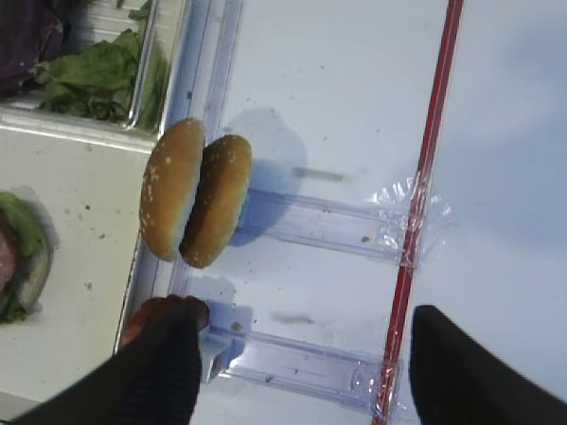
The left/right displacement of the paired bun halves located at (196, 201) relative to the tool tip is 6cm left.
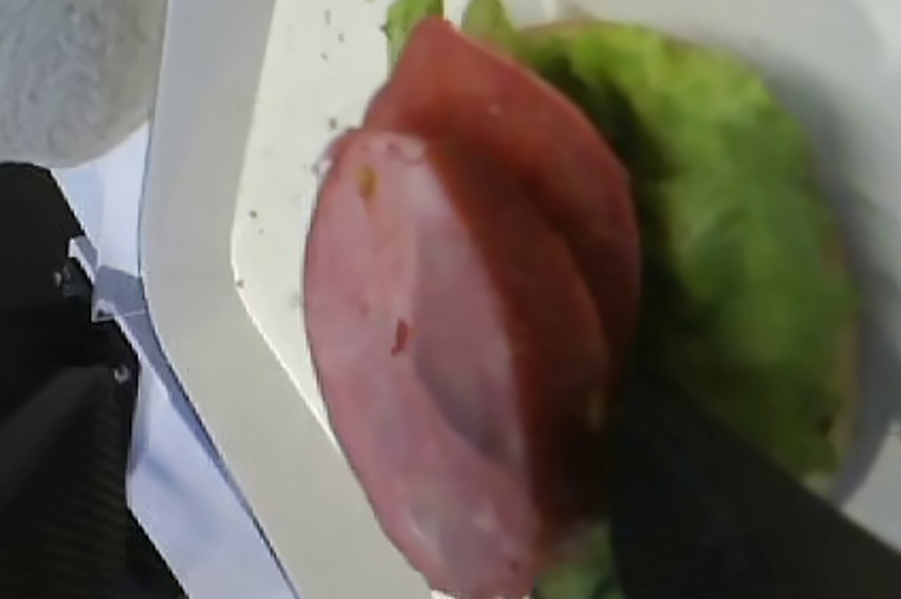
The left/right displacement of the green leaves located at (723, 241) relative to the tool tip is 4cm right.
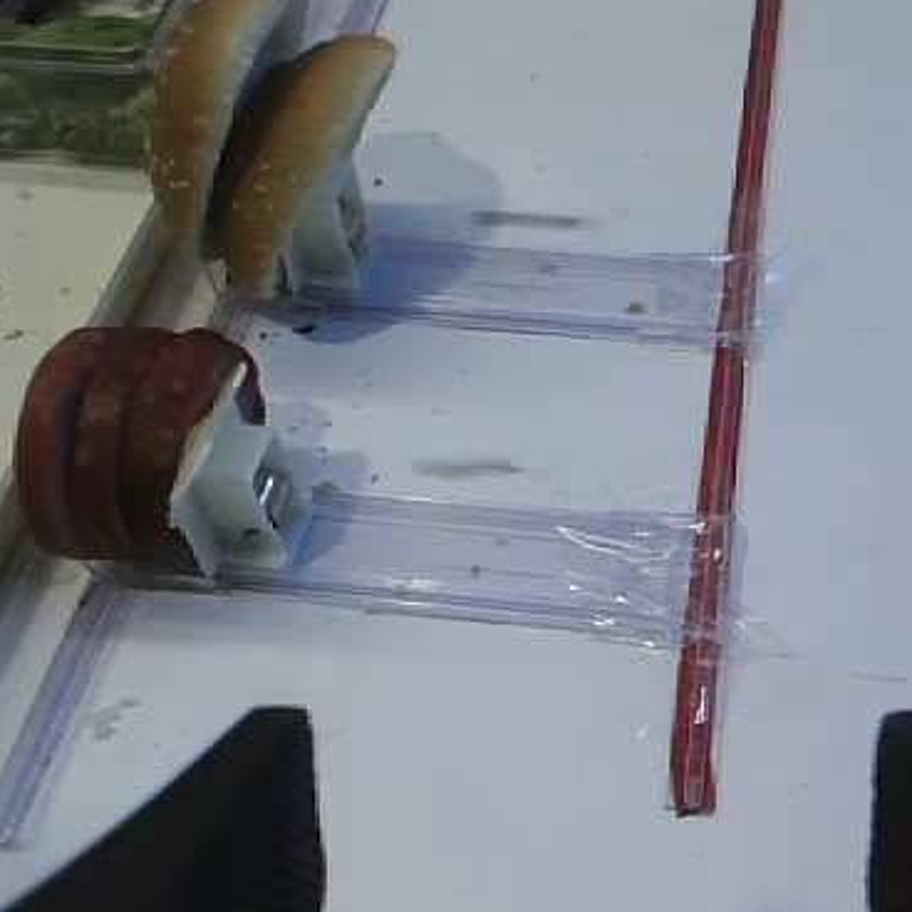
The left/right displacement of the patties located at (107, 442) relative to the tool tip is 12cm left.
